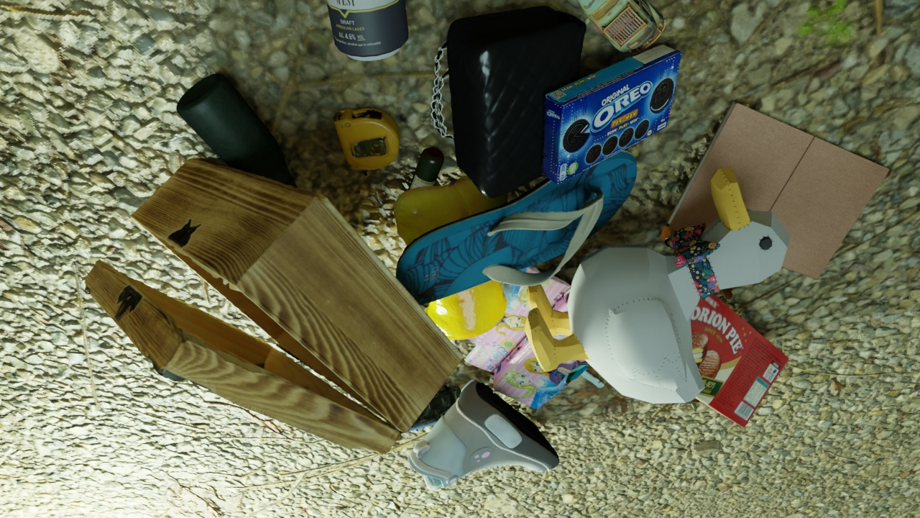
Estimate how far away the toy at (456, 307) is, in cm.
71.7
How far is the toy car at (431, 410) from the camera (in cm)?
96.3
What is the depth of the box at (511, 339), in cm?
84.6
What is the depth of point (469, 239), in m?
0.623
